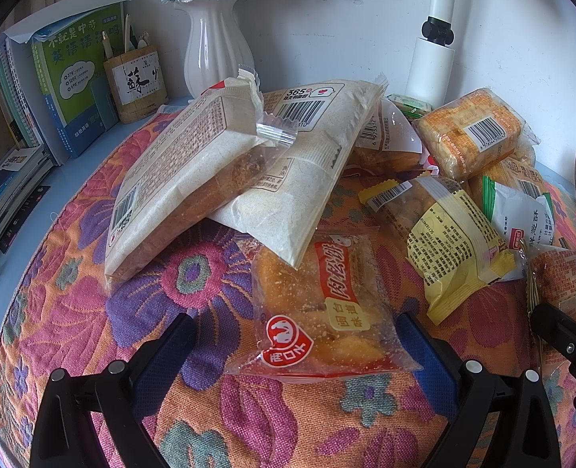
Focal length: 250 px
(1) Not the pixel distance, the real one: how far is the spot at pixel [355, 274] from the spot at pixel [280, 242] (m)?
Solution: about 0.037 meters
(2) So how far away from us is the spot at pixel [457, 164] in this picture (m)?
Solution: about 0.124 meters
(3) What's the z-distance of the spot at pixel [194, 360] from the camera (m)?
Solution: about 0.099 meters
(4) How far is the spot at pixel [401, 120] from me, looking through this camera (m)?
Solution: about 0.145 meters
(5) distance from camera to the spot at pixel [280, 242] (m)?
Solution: about 0.087 meters
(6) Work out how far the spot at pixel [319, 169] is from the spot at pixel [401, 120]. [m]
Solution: about 0.101 meters
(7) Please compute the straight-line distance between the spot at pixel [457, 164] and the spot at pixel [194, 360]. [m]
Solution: about 0.184 meters
